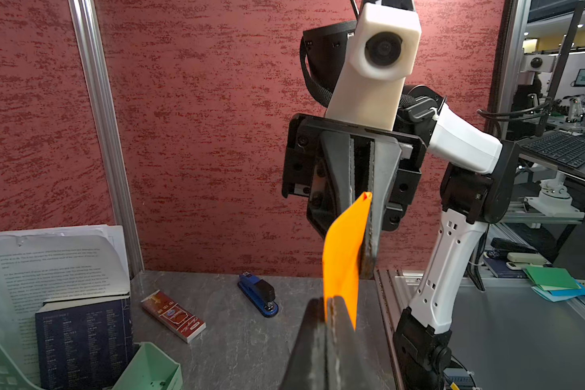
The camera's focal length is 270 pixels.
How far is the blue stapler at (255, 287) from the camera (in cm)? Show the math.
Physical size ~ 14.1 cm
Edges: (243, 273), (277, 312)
Size in pixels = sqrt((277 - 243)**2 + (312 - 273)**2) = 52 px
Depth = focal length * physical size / size in pixels = 270 * 14.1 / 52 = 73.2 cm
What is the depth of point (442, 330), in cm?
46.2
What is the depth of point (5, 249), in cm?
43.8
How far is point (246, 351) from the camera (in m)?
0.59
